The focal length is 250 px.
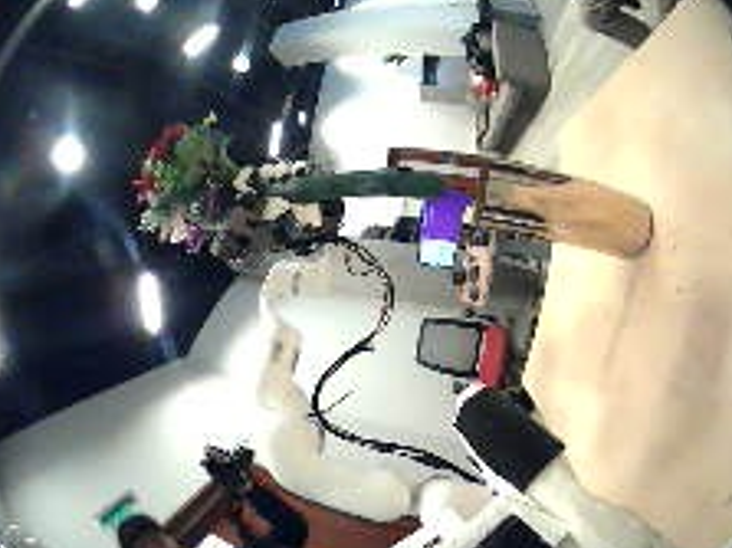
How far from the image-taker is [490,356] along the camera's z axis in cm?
152.4

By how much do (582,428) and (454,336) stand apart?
5.233 feet

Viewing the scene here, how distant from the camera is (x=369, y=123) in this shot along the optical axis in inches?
148.42

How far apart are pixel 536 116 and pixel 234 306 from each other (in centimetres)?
380.5

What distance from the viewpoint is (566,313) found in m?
0.455

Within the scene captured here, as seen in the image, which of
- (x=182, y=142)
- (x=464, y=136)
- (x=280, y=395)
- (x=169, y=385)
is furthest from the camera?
(x=464, y=136)

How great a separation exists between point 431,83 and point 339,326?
3.674m

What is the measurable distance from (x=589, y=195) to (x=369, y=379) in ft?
6.488

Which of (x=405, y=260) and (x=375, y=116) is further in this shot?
(x=375, y=116)

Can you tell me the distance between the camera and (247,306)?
2.491 metres

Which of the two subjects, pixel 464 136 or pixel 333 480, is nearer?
pixel 333 480

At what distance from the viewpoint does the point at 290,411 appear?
1.401 ft

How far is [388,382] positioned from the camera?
6.332 feet

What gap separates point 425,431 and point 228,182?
1930mm

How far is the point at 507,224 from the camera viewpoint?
30.9 centimetres

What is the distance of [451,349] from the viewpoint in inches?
71.73

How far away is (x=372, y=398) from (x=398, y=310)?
97.8cm

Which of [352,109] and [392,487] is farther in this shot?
[352,109]

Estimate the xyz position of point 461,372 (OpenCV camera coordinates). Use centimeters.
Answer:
(73.5, 75.7, 174.5)

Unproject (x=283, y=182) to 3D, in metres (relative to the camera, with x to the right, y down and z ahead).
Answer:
(-0.123, -0.139, 0.355)

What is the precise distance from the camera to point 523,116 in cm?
229.0

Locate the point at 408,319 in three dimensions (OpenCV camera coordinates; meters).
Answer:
(0.427, 0.458, 2.433)

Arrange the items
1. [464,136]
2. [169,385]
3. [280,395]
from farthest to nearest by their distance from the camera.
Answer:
[464,136] > [169,385] > [280,395]
